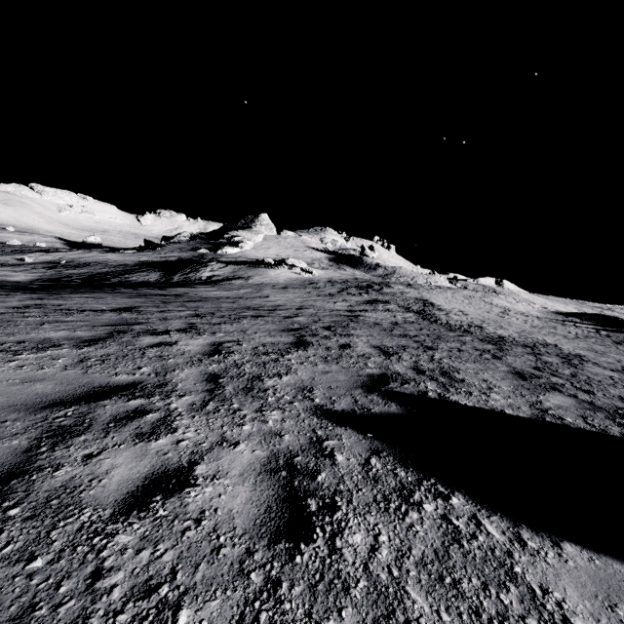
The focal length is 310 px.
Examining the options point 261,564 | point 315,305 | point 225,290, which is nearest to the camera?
point 261,564

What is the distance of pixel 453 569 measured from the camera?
1.99m

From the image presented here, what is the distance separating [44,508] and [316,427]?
2380 millimetres

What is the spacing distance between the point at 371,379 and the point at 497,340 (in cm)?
1063

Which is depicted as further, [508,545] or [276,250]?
[276,250]

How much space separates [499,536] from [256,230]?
78.6 metres

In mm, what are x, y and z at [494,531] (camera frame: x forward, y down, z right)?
(2350, 1656, 1377)

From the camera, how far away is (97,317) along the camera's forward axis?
7707 millimetres

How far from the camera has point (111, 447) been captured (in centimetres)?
278

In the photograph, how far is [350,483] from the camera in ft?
8.87

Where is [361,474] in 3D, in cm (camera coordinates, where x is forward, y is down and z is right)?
(284, 148, 45)

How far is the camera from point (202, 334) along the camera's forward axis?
718 cm

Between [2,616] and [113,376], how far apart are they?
3.13 metres

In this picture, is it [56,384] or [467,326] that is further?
[467,326]

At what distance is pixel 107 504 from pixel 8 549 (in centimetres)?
50

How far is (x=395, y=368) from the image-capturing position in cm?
646

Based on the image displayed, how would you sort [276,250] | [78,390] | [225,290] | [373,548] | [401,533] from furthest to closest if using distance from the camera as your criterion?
1. [276,250]
2. [225,290]
3. [78,390]
4. [401,533]
5. [373,548]

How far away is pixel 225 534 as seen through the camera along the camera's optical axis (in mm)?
2045

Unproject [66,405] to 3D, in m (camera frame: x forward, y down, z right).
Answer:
(3.38, 1.01, -2.65)

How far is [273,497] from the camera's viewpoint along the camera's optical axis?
7.95 feet

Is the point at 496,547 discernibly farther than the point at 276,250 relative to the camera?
No

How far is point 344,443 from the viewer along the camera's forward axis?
3.34 meters

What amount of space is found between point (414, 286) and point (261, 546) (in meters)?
38.4
